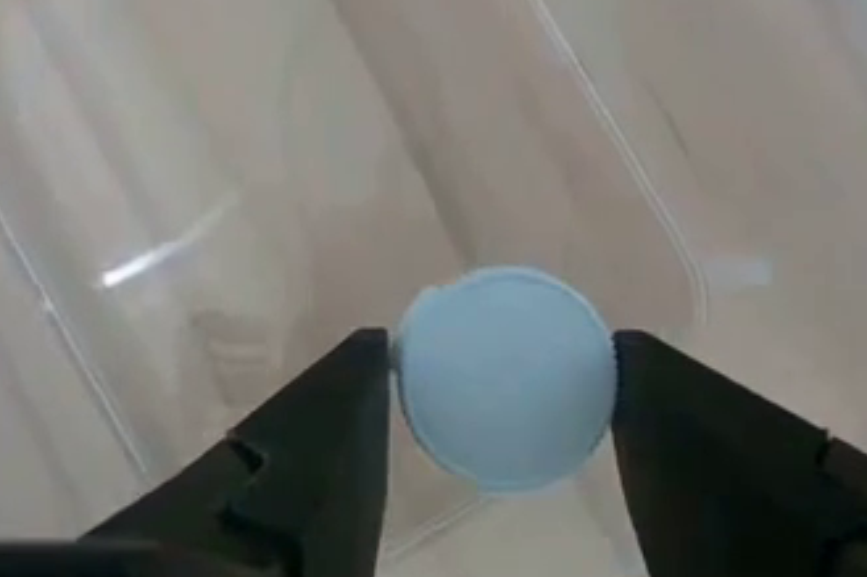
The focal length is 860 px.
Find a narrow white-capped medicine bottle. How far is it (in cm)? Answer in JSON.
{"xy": [499, 378], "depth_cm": 11.9}
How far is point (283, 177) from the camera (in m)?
0.179
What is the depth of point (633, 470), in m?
0.096
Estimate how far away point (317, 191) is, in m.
0.179
